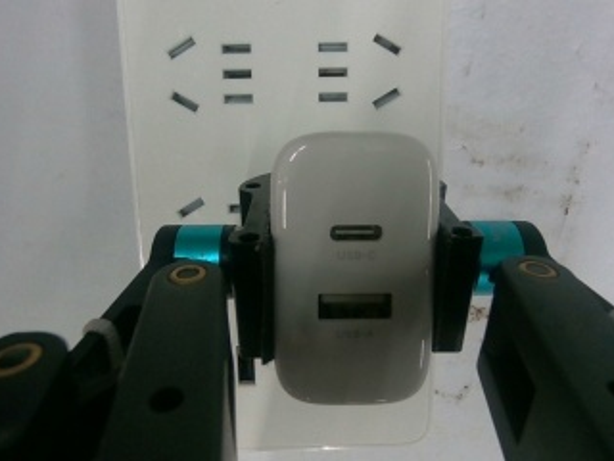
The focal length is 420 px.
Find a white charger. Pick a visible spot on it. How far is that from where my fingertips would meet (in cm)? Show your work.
Where the fingertips would meet: at (337, 254), depth ≈ 11.2 cm
White charger: at (354, 179), depth ≈ 7.0 cm
Forward = object depth - fingertip depth = 7.0 - 11.2 = -4.2 cm
Right of the fingertips ≈ 0.0 cm
Down from the fingertips ≈ -1.5 cm
Straight-line distance = √(forward² + right² + down²) = √((-4.2)² + 0.0² + (-1.5)²) = 4.5 cm
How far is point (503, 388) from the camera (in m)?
0.070
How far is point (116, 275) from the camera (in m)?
0.150
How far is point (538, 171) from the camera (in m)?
0.144
